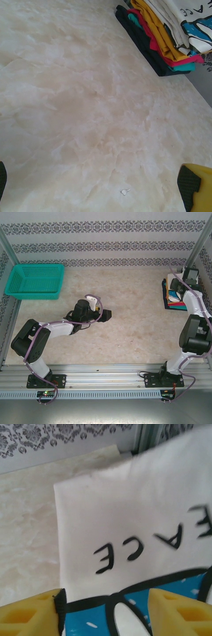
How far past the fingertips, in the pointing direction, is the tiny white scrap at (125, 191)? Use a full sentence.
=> Projected onto the approach axis, the distance from the fingertips to the tiny white scrap at (125, 191) comes to 9 centimetres.
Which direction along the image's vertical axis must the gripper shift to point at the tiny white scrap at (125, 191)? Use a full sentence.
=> From the wrist cam's viewpoint, getting the tool on the tiny white scrap at (125, 191) means going down.
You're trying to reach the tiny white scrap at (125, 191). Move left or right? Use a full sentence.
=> The tiny white scrap at (125, 191) lies to the gripper's right.
